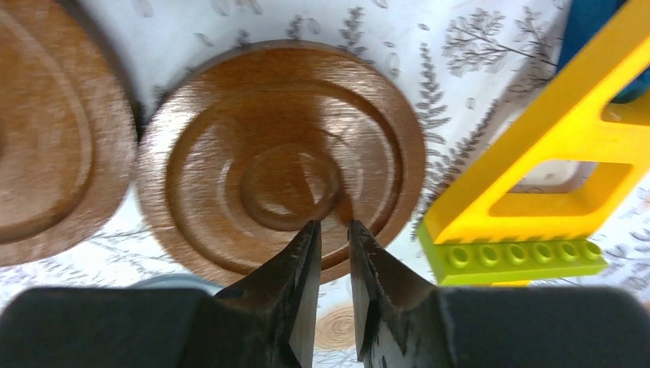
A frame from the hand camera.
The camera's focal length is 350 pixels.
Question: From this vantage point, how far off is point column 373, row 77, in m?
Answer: 0.118 meters

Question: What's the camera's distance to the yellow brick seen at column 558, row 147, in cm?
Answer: 12.5 centimeters

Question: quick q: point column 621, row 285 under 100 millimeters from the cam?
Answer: no

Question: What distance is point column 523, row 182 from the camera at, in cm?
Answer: 17.4 centimeters

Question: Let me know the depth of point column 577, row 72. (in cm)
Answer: 11.4 centimeters

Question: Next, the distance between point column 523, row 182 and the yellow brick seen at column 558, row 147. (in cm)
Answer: 5.3 centimeters

